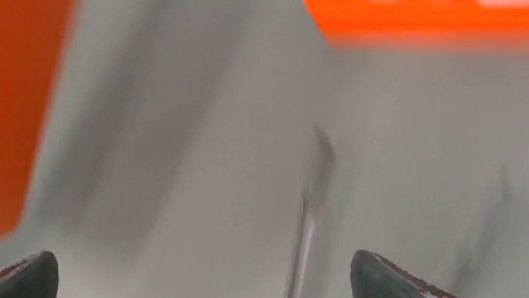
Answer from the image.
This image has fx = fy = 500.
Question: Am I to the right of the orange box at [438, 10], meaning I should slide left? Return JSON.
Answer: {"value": false}

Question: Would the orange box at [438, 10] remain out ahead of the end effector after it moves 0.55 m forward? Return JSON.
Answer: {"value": false}

